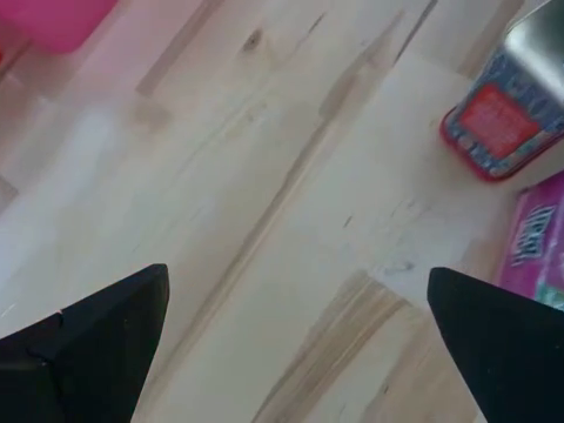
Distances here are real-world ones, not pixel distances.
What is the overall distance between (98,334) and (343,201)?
6.50 inches

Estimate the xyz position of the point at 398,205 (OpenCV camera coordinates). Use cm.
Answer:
(6.4, -0.3, 21.3)

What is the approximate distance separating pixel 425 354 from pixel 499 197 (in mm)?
93

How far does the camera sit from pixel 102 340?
0.07m

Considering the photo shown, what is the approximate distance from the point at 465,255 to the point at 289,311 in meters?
0.10

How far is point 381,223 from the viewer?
21.2cm

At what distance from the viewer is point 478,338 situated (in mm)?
88

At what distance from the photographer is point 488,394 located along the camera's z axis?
0.09 m

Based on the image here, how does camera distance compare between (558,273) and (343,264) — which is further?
(343,264)

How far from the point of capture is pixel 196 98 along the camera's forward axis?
0.24 meters

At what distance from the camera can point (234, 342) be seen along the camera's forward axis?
0.20m

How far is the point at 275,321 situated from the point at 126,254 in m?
0.10

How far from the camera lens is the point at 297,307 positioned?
20.6 centimetres

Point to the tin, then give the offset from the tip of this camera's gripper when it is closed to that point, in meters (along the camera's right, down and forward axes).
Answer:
[526,94], offset (0.087, -0.064, 0.038)

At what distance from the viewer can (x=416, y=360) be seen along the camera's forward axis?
196 mm

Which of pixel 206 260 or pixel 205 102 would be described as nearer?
pixel 206 260

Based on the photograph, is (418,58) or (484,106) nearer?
(484,106)

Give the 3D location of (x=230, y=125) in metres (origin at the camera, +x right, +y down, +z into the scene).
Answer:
(-0.031, -0.053, 0.232)
